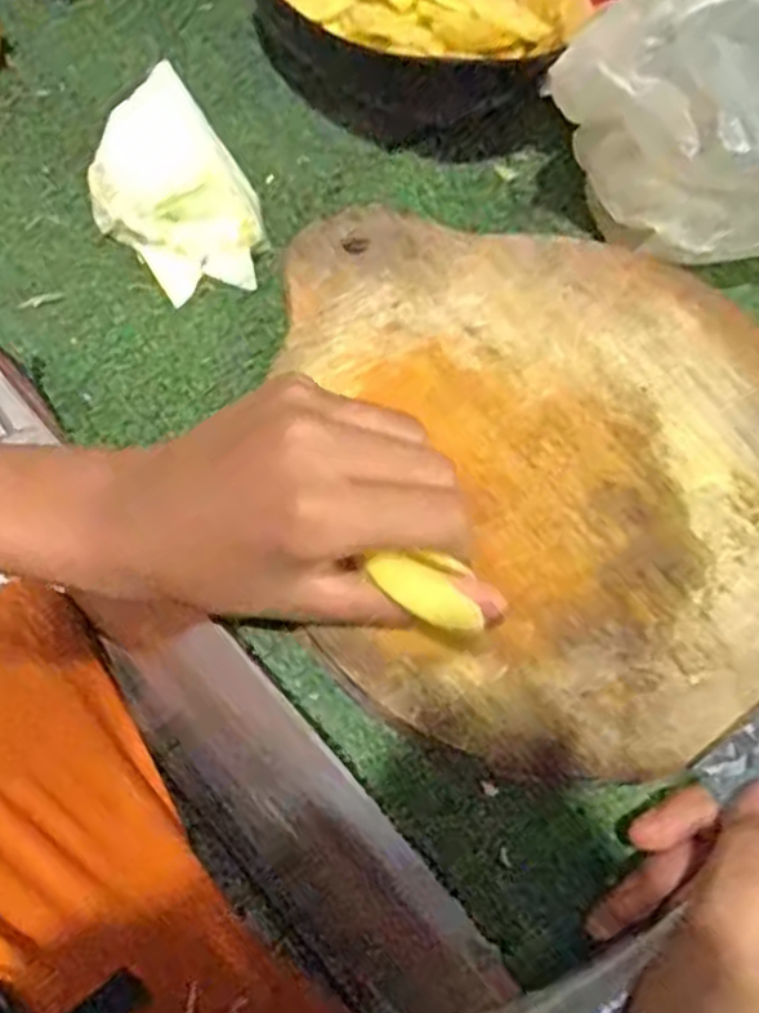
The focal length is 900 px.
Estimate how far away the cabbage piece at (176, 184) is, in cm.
38.8
